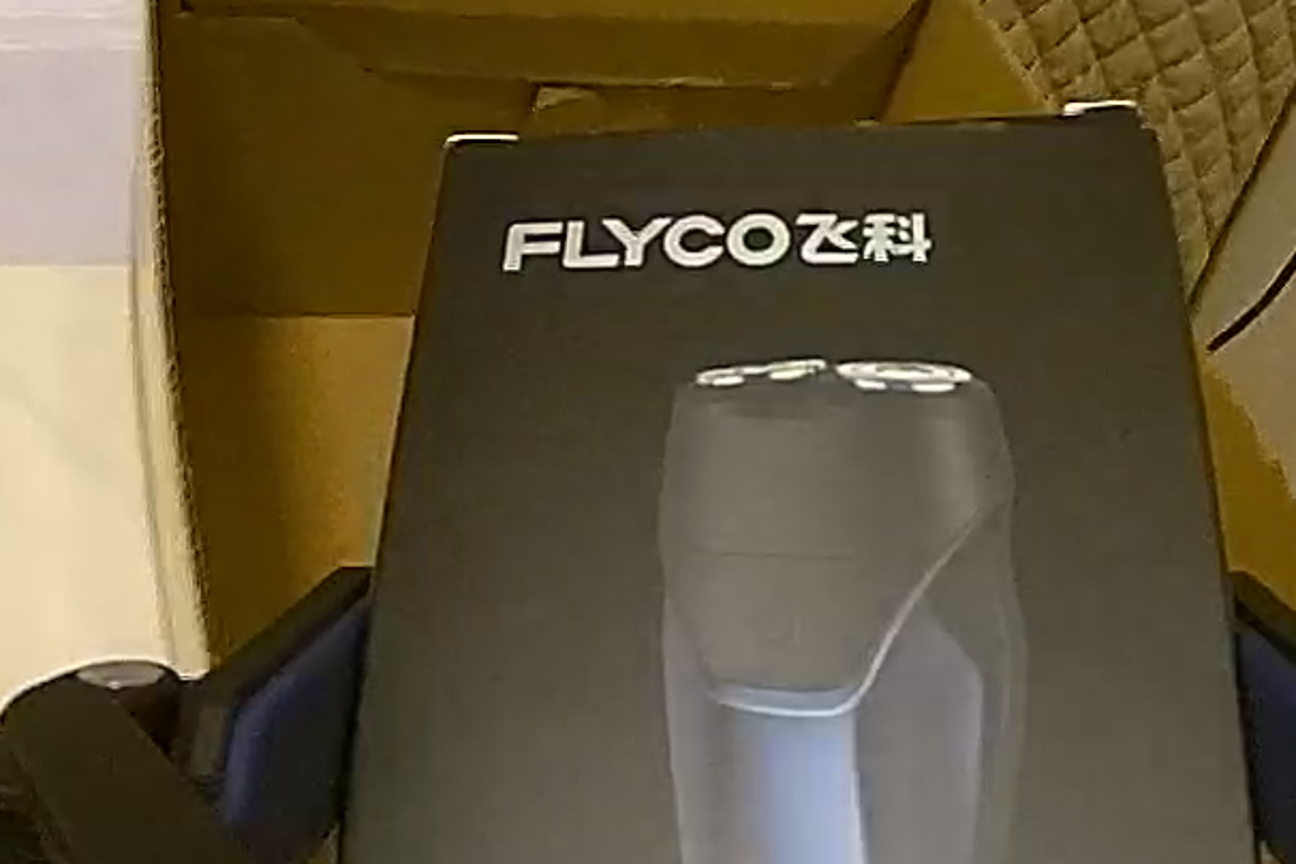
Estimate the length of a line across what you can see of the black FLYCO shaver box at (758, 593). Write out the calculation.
Real size ≈ 7.4 cm
Endpoints: (379, 593), (1224, 593)
Apparent size = 1224 − 379 = 845 px
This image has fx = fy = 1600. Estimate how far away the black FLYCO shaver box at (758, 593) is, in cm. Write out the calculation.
Distance from the camera = focal length × real size ÷ apparent size = 1600 × 7.4 ÷ 845 = 14.0 cm
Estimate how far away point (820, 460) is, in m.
0.143
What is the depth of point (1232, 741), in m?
0.124
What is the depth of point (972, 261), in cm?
15.6
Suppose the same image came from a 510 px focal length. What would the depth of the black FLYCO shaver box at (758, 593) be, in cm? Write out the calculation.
Distance from the camera = focal length × real size ÷ apparent size = 510 × 7.4 ÷ 845 = 4.5 cm
